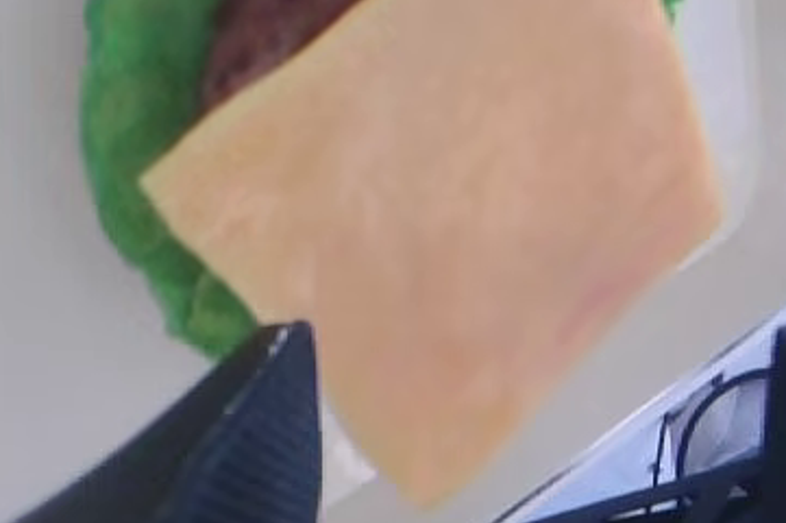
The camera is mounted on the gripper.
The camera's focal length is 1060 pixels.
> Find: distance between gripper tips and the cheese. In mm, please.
It's 51mm.
